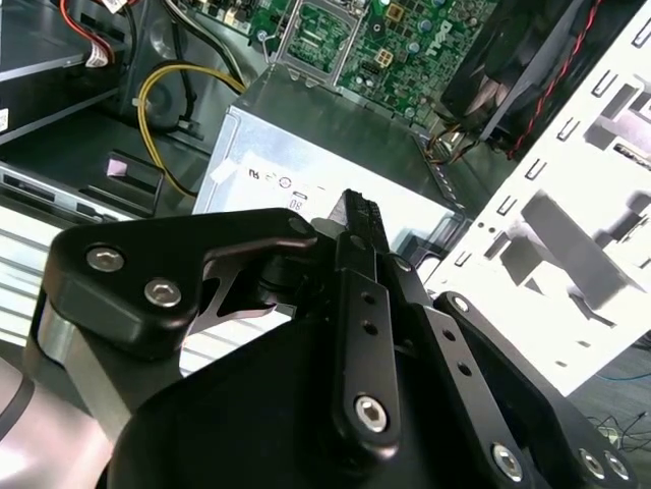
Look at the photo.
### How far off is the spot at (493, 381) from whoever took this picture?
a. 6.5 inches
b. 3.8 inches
b

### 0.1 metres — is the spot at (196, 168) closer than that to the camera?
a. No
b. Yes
a

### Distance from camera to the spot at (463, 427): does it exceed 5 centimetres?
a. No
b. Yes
b

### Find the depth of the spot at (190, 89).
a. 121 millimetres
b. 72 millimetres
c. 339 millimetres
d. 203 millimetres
c

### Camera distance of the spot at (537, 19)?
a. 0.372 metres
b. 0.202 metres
b

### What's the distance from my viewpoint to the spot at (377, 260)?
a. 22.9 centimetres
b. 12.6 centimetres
b

